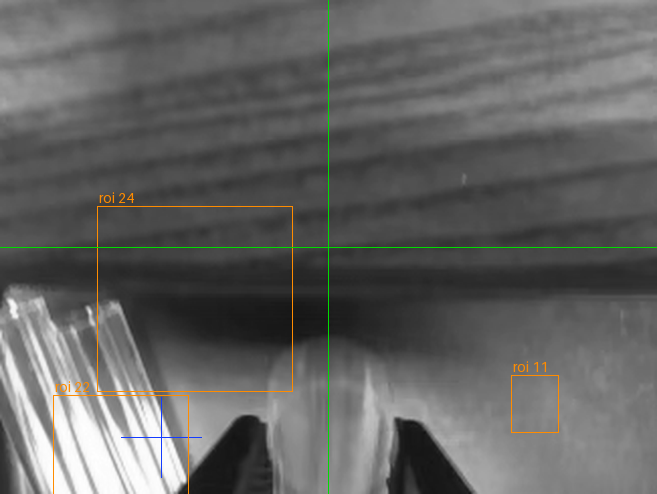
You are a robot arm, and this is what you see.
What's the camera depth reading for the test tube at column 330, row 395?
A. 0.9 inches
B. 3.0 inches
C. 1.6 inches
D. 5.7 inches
D
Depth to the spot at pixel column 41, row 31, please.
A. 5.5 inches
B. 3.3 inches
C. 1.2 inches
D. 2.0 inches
A
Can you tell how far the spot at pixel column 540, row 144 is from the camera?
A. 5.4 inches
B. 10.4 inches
A
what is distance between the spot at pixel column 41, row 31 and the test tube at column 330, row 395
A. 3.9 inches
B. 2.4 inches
A
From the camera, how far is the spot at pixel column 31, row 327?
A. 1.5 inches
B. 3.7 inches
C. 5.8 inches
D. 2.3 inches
C
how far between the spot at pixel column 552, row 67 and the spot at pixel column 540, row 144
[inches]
0.6 inches
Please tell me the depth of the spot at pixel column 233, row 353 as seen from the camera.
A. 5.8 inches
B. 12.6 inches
A
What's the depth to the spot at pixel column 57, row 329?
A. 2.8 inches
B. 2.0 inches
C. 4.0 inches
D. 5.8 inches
D
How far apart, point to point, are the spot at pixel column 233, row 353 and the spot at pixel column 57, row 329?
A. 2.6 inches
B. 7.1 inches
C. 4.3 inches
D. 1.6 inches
D
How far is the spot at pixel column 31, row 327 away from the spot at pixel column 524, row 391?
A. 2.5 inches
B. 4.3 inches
B
